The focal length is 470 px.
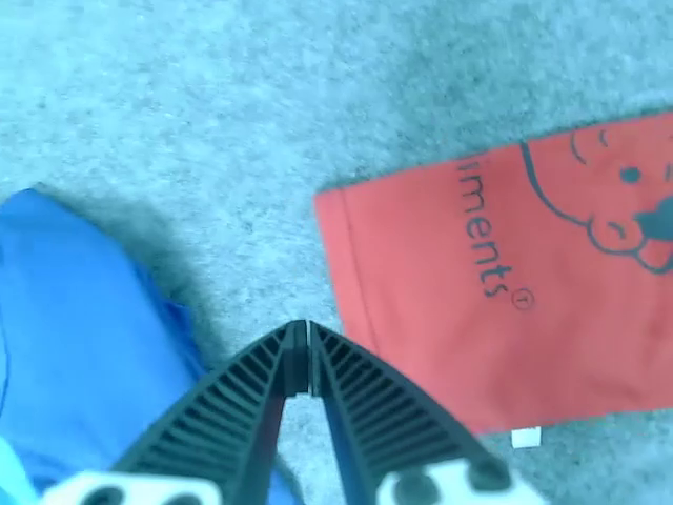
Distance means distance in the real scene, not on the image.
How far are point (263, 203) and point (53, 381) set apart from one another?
136 mm

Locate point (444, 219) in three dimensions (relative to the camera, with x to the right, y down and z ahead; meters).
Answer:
(0.060, -0.019, 0.261)

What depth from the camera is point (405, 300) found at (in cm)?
26.5

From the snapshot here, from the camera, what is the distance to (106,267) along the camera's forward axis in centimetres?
23.6

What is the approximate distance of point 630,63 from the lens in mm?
250

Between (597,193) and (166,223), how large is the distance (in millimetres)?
240

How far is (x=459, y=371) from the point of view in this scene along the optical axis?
26.3 centimetres

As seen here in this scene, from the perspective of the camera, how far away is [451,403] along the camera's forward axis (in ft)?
0.865

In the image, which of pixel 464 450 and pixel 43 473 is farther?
pixel 43 473

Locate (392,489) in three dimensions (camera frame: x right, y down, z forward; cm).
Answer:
(0.9, 3.7, 7.4)

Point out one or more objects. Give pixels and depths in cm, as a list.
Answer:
- red shirt (505, 283): 25.9 cm
- blue shirt (74, 337): 22.6 cm

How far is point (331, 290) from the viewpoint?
0.886ft

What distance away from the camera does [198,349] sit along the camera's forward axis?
10.77 inches

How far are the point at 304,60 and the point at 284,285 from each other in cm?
12.8

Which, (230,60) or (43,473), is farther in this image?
(230,60)

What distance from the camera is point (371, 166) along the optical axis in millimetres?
266

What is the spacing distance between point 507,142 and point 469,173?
2.7 centimetres
